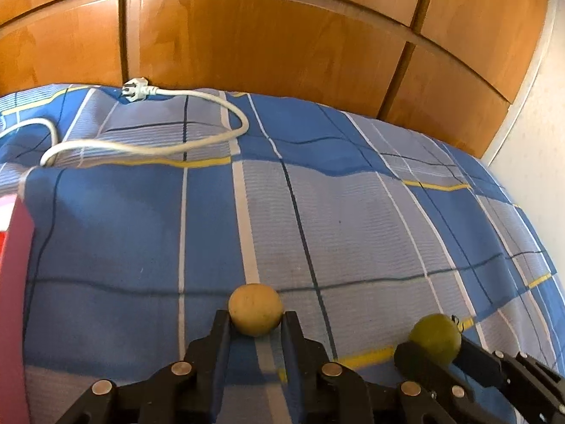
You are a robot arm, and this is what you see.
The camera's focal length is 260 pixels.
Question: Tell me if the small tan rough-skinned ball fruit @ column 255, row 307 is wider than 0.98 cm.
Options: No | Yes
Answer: Yes

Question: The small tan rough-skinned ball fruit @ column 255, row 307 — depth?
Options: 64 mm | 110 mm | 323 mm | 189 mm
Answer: 110 mm

